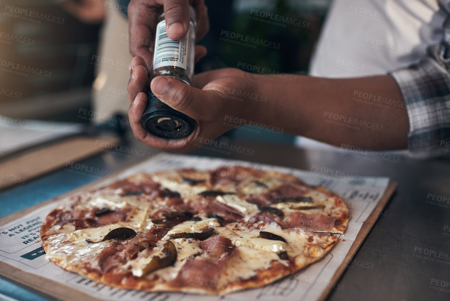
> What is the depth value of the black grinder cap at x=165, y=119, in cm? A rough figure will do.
42cm from the camera.
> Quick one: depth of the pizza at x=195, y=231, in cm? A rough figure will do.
44cm.
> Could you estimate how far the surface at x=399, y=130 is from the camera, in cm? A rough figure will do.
I'd estimate 52cm.
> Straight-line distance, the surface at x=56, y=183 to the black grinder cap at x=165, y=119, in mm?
I'd say 233mm.
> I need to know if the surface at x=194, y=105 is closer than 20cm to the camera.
no
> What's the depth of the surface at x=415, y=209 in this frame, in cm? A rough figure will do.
The surface at x=415, y=209 sits about 49cm away.
